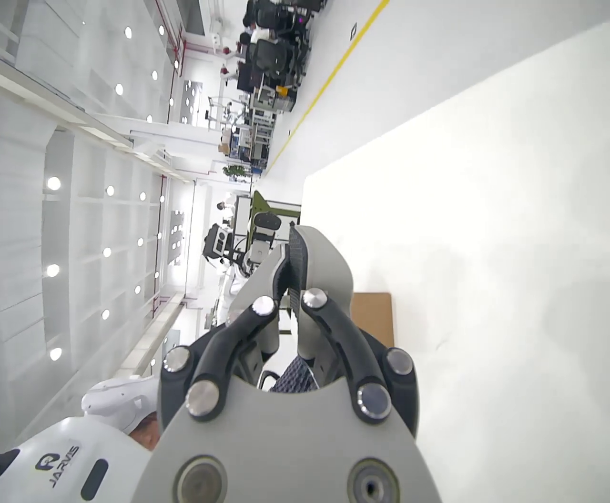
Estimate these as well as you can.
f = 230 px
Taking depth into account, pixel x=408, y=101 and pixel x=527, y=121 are 114.8 cm apart.
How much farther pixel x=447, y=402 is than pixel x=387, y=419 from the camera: 17.4 cm.
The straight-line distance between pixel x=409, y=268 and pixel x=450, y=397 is 15.2 cm.
